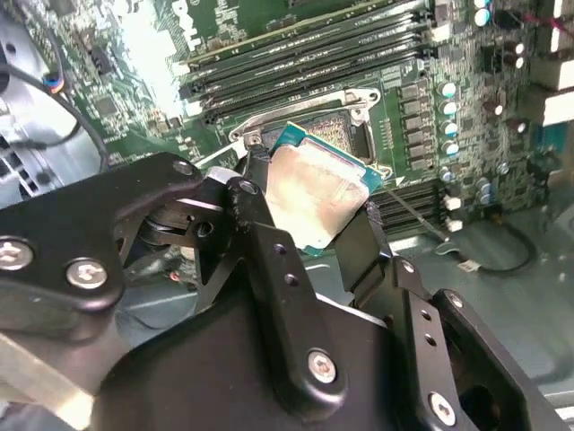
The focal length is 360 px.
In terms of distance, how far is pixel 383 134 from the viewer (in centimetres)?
24.2

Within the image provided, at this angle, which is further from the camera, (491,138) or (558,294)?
(491,138)

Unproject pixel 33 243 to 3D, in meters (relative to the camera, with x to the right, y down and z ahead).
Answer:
(-0.042, 0.005, 0.059)

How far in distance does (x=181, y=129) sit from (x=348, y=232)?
14.8 centimetres

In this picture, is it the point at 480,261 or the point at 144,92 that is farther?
the point at 480,261

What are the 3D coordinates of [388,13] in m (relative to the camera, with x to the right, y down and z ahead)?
(0.059, -0.114, 0.202)

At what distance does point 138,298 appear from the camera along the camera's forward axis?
0.33 m

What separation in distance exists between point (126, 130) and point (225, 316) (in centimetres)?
21.1

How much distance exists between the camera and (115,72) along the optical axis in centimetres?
22.1

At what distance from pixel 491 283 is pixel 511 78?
0.433ft

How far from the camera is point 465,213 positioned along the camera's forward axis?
0.906ft

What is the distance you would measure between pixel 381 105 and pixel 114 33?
0.17 meters

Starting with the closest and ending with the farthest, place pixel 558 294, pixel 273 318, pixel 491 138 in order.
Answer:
pixel 273 318 → pixel 558 294 → pixel 491 138

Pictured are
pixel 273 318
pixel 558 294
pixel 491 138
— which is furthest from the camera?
pixel 491 138

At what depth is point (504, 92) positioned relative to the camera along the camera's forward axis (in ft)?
0.74

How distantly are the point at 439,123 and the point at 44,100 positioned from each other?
0.27 m

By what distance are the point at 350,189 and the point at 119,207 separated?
90 mm

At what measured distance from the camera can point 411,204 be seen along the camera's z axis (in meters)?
0.27

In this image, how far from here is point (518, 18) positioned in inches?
7.97

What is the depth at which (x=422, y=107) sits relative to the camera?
0.23 metres

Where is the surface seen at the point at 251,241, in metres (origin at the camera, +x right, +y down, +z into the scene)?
(-0.008, 0.007, 0.086)

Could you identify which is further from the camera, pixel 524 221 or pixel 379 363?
pixel 524 221

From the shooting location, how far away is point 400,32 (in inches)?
8.13
